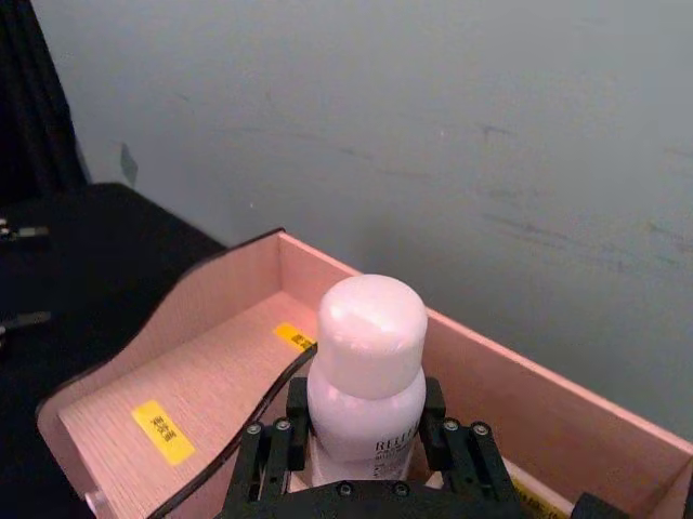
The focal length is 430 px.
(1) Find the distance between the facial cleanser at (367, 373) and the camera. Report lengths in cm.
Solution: Roughly 12.2 centimetres
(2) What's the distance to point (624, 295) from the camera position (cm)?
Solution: Roughly 26.3 centimetres
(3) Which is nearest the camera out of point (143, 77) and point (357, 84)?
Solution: Point (357, 84)
